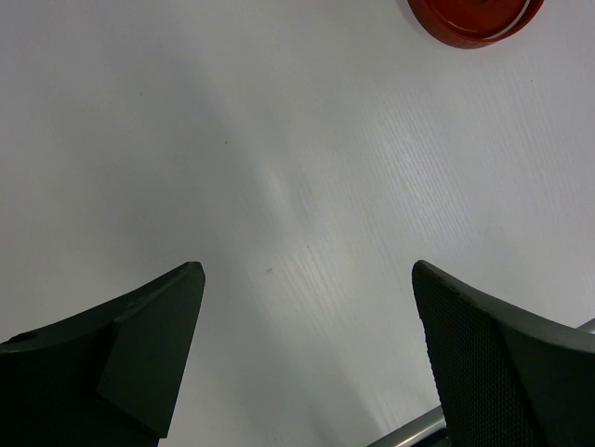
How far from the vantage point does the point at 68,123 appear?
0.857 feet

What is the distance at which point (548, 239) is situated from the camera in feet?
1.095

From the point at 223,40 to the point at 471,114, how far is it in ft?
0.691

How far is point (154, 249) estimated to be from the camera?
0.926 ft

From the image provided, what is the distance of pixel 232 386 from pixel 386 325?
0.142m

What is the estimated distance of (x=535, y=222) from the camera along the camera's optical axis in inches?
12.95

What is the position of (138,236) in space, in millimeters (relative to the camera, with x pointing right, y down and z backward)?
(-126, 9, -279)

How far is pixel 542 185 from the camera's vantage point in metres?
0.325

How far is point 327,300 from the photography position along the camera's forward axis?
12.18 inches

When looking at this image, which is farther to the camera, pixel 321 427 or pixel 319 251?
pixel 321 427

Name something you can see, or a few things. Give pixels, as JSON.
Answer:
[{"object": "red lid", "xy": [474, 12]}]

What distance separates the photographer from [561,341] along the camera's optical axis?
7.0 centimetres

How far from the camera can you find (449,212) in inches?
12.41

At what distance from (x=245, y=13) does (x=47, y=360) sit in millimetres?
274

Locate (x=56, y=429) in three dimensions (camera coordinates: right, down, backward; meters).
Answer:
(-0.047, 0.039, -0.069)

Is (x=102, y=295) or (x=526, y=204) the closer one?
(x=102, y=295)

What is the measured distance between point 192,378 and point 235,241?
0.398 feet

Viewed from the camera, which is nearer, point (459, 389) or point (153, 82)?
point (459, 389)
